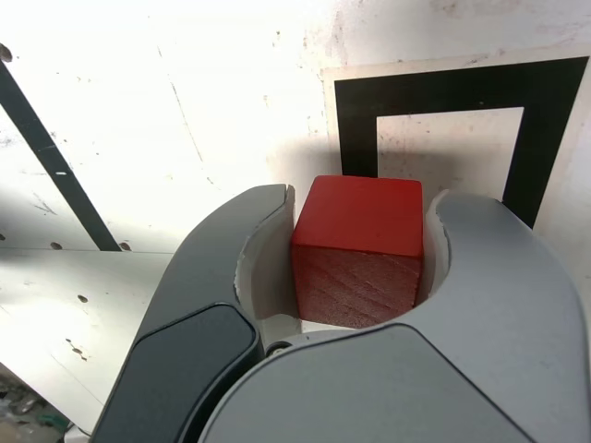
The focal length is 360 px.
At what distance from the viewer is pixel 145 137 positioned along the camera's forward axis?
200 mm

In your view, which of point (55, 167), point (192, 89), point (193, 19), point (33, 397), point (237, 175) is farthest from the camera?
point (33, 397)

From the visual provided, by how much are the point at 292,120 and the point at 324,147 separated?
0.069 ft

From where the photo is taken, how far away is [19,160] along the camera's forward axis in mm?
229

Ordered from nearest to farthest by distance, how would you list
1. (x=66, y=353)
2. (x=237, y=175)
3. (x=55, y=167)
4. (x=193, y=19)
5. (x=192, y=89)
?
(x=193, y=19)
(x=192, y=89)
(x=237, y=175)
(x=55, y=167)
(x=66, y=353)

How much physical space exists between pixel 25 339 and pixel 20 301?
89mm

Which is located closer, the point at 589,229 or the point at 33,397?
the point at 589,229

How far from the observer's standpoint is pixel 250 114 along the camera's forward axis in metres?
0.179

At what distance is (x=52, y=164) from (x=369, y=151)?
19.7 centimetres

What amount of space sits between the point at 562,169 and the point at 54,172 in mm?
286

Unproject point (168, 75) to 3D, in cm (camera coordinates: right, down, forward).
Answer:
(-6.0, -7.1, 17.4)

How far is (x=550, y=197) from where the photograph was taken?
6.90 inches

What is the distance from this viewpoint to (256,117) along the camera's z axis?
7.04 inches

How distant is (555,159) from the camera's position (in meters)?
0.163

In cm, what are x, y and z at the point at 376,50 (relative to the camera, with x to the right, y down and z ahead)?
(3.5, -7.2, 14.9)

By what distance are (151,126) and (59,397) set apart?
1.693ft

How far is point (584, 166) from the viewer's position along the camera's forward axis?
0.533 ft

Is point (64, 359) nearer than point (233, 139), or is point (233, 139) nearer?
point (233, 139)

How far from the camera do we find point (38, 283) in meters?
0.324

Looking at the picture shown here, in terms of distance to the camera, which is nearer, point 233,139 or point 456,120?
point 456,120

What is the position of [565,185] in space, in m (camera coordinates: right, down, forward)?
(0.130, -0.017, 0.170)

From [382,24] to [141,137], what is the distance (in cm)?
13.7

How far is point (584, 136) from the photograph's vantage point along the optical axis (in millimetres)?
155
